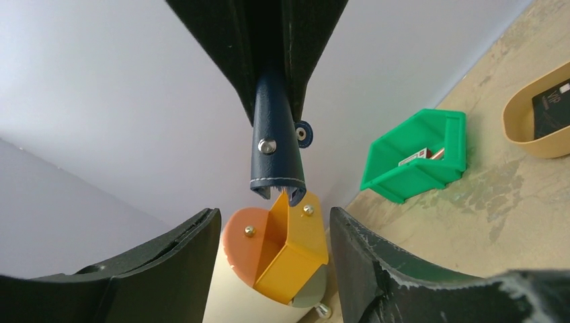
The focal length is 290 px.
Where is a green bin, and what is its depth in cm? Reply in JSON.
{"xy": [434, 130], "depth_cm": 51.4}
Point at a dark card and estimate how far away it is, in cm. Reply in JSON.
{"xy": [551, 102], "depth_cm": 34.4}
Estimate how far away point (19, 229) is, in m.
0.648
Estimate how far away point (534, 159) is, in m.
0.356
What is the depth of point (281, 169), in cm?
11.0
